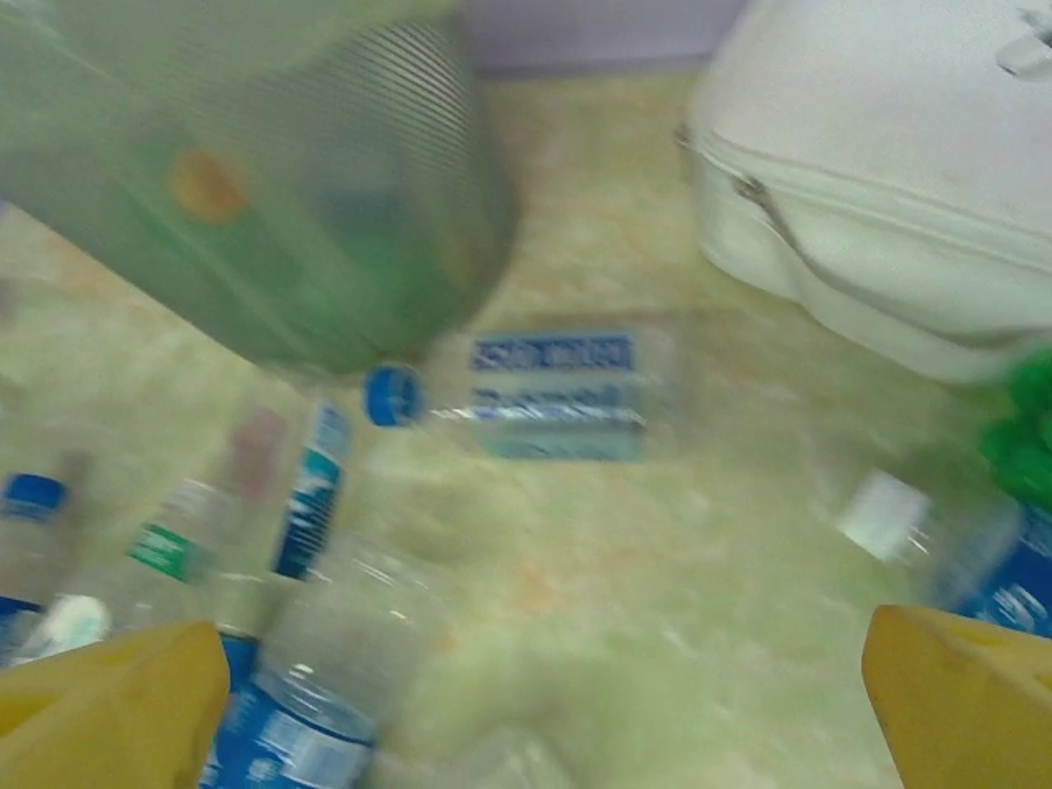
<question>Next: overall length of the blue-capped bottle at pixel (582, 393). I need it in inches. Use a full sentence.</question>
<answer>The estimated length of the blue-capped bottle at pixel (582, 393) is 6.6 in.</answer>
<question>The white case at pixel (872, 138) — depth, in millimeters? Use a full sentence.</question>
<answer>The white case at pixel (872, 138) lies at roughly 258 mm from the camera.</answer>
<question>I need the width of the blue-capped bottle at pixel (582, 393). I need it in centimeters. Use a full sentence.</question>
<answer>In reality, the blue-capped bottle at pixel (582, 393) is 6.1 cm wide.</answer>
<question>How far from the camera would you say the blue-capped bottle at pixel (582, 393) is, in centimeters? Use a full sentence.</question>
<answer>Measured from the camera, the blue-capped bottle at pixel (582, 393) is 28.4 cm away.</answer>
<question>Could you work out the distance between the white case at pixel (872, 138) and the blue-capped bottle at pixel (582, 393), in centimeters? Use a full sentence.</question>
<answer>The actual distance between the white case at pixel (872, 138) and the blue-capped bottle at pixel (582, 393) is close to 15.8 cm.</answer>
